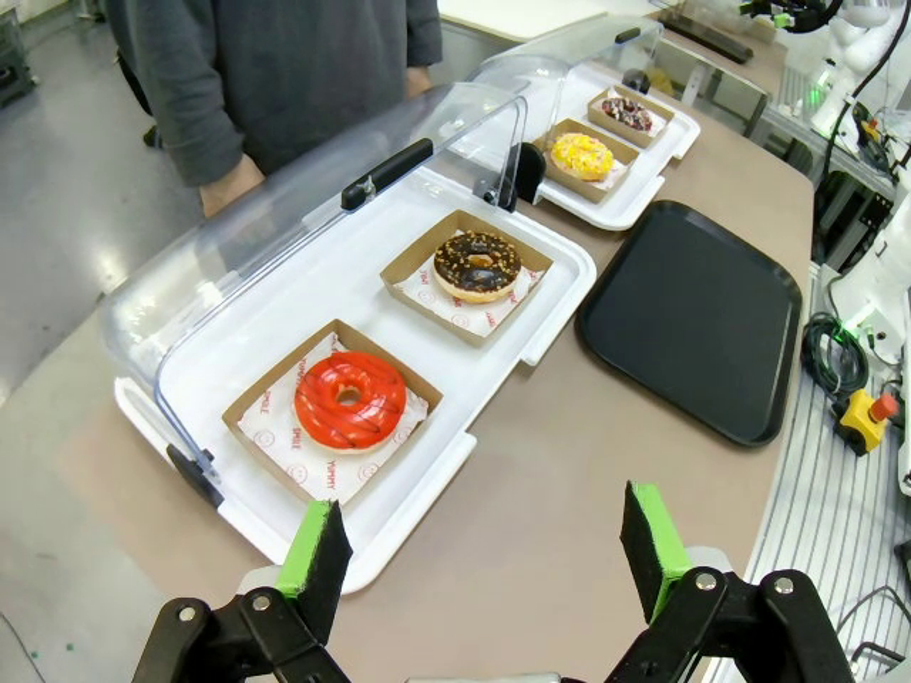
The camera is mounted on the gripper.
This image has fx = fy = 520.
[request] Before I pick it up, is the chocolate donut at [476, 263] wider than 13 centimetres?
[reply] no
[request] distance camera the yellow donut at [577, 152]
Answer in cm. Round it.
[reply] 69 centimetres
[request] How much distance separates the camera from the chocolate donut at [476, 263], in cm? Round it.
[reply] 55 centimetres
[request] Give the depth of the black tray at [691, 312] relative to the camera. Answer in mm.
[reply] 590 millimetres
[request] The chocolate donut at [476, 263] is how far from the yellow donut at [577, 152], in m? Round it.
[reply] 0.28 metres
